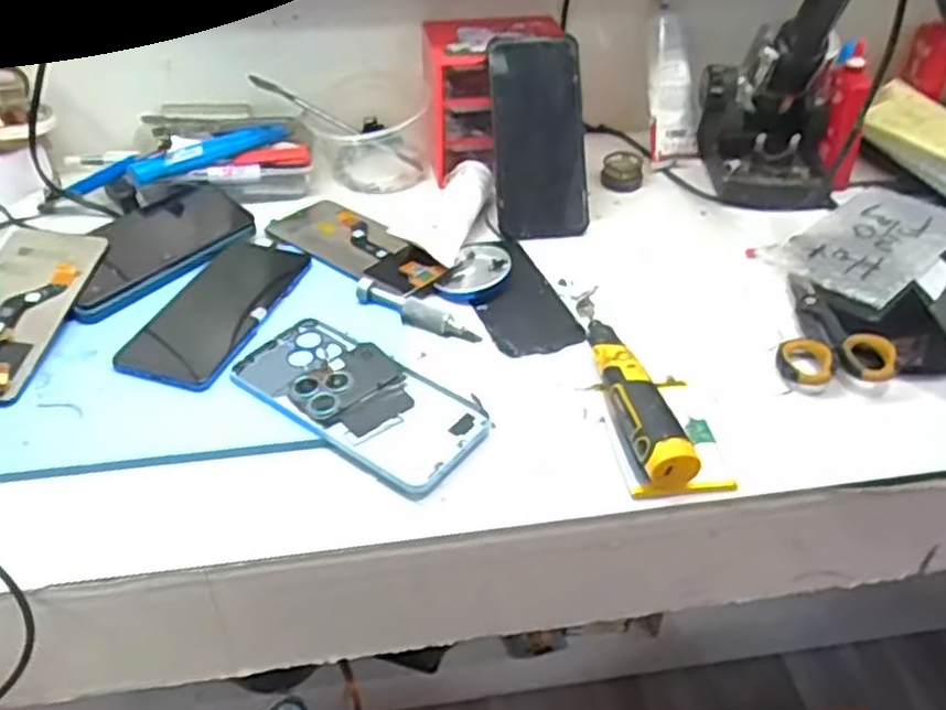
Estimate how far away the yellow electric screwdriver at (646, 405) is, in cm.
51.7
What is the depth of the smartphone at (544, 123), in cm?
67.8
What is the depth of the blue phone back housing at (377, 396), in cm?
51.5
